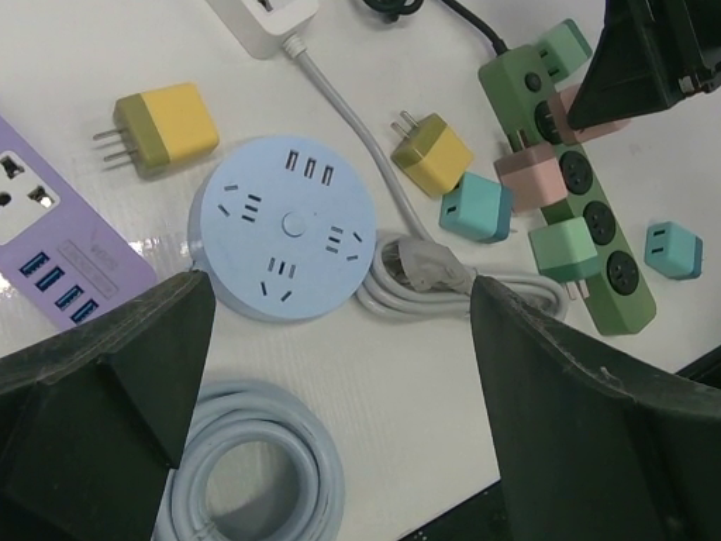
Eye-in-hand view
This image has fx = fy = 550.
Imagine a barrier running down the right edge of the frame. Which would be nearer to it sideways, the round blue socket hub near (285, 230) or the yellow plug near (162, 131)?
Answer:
The round blue socket hub.
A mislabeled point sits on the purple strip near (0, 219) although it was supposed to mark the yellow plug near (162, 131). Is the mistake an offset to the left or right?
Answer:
Left.
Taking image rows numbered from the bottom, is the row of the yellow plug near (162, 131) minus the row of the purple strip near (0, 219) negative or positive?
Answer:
Positive.
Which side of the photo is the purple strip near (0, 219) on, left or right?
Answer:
Left.
